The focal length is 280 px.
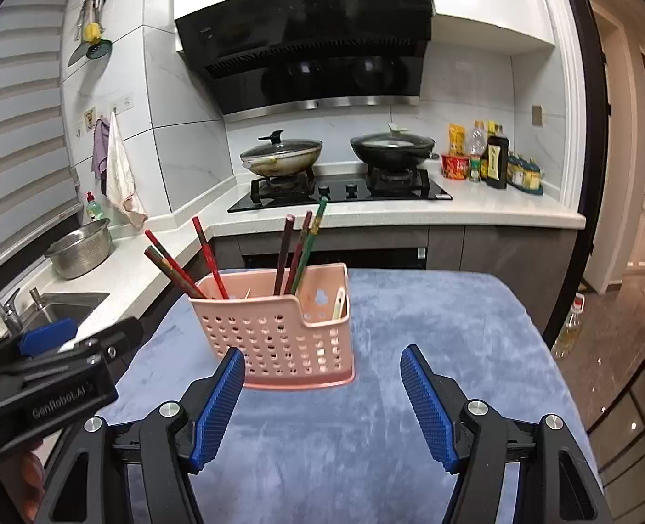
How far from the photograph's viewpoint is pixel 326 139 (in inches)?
49.52

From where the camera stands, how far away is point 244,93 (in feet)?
3.49

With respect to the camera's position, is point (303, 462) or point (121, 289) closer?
point (303, 462)

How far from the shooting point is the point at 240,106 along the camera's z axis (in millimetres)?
1127

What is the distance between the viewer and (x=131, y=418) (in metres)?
0.30

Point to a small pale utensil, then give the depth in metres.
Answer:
[338,304], 0.351 metres

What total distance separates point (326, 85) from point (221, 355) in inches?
44.33

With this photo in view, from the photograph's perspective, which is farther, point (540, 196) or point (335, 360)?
point (540, 196)

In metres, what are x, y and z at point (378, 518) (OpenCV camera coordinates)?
(0.054, 0.243, 0.185)

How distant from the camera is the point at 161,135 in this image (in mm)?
772

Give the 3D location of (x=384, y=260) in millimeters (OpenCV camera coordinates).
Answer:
(196, -5, 885)

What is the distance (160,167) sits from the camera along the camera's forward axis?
2.569ft

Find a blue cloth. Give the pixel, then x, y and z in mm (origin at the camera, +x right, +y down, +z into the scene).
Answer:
(344, 454), at (24, 207, 256)

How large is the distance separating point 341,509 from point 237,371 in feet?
0.73

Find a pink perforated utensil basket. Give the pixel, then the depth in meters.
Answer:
(282, 335), 0.312 meters

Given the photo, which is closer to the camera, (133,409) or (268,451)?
(268,451)

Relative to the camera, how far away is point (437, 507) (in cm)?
18.1

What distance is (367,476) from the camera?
22.9 centimetres

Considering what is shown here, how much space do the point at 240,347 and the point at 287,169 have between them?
78.9 centimetres
